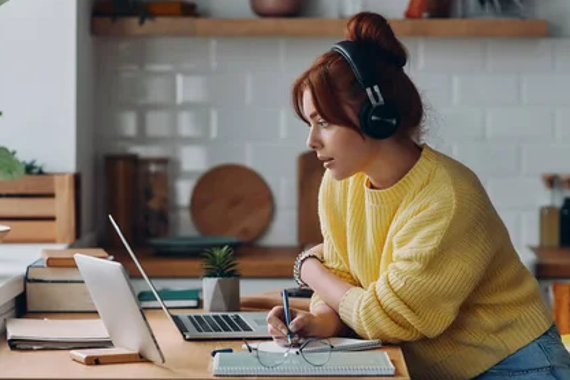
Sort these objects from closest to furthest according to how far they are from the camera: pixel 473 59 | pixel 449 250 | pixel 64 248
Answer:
1. pixel 449 250
2. pixel 64 248
3. pixel 473 59

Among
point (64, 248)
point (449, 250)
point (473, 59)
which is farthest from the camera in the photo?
point (473, 59)

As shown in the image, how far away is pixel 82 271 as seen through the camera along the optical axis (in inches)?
102

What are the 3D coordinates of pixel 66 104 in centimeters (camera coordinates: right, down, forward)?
(-76, -30, 420)

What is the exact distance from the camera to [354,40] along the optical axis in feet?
8.62

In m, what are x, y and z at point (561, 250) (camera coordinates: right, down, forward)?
(1.04, 0.23, 4.49)

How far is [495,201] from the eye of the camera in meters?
4.69

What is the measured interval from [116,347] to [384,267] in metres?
0.62

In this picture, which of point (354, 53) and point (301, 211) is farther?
point (301, 211)

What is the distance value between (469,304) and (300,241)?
2.08 meters

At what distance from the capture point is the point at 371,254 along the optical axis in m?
2.76

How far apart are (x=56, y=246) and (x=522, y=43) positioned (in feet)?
6.46

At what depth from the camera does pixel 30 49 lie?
13.7 ft

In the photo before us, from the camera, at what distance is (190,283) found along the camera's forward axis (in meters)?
4.18

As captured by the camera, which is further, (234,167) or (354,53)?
(234,167)

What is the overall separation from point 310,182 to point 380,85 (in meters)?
2.10

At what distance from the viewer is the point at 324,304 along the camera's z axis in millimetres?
2742

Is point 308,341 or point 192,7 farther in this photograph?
point 192,7

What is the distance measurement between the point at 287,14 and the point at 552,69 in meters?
1.06

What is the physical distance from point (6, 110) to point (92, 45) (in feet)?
1.89

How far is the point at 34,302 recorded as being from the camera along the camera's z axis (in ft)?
10.3

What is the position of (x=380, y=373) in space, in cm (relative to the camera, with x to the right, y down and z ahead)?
(18, 35, 230)

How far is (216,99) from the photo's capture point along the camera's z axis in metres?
4.71
